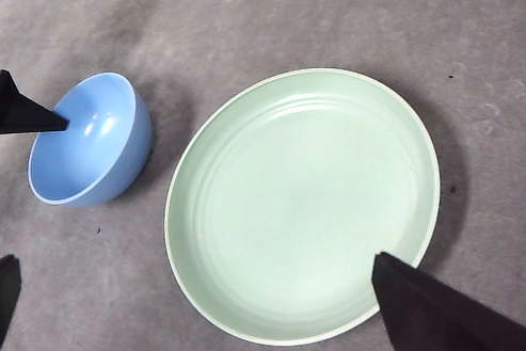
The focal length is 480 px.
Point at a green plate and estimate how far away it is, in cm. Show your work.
Location: (304, 203)
Endpoints: (203, 317), (397, 95)
Size in pixels = √((397 - 203)² + (317 - 95)²) = 295 px
Real size ≈ 19.4 cm
Distance = focal length × real size / size in pixels = 480 × 19.4 / 295 = 31.6 cm
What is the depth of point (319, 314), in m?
0.299
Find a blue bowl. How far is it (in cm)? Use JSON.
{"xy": [97, 149], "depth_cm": 48.9}
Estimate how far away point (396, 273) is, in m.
0.108
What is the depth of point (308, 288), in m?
0.314
